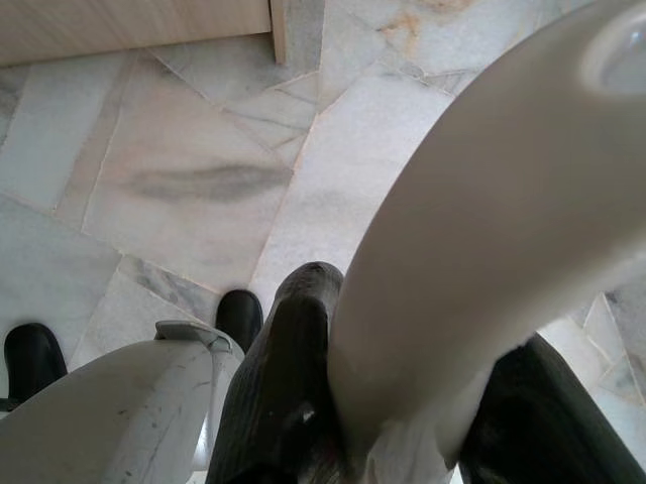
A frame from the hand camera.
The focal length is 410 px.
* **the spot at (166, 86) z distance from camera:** 653 millimeters.
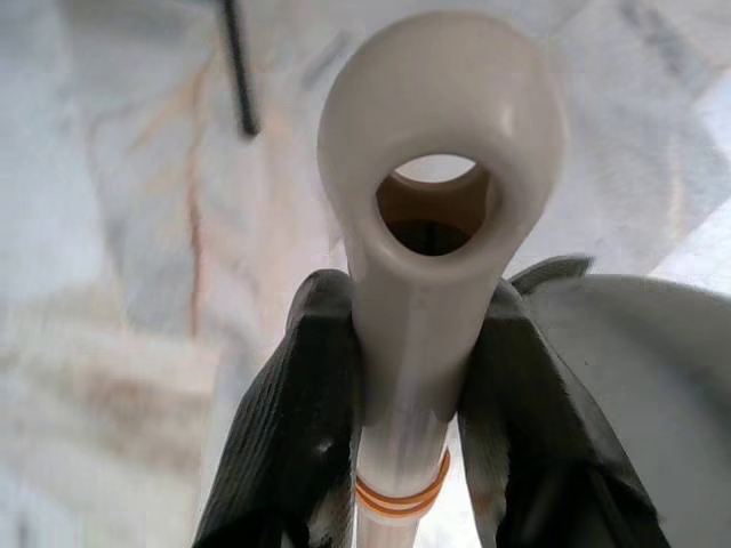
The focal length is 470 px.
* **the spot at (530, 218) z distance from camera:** 61 millimeters.
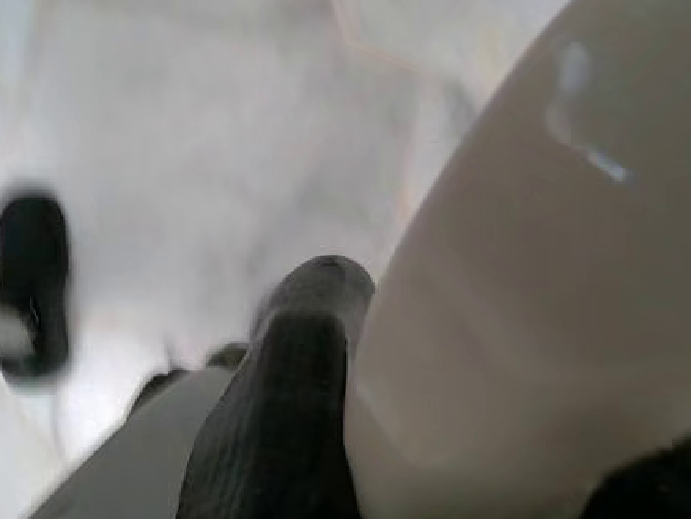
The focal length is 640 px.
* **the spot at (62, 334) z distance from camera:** 626 millimeters.
